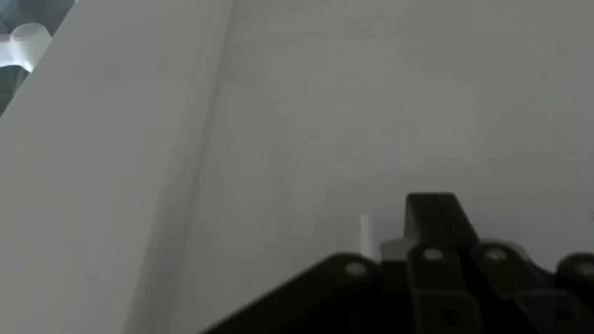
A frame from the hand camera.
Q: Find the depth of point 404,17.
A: That's 285 mm.
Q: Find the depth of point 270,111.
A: That's 239 mm.
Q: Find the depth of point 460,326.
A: That's 92 mm.
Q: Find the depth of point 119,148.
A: That's 215 mm.
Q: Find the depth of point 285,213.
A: That's 198 mm.
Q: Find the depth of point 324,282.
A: That's 114 mm.
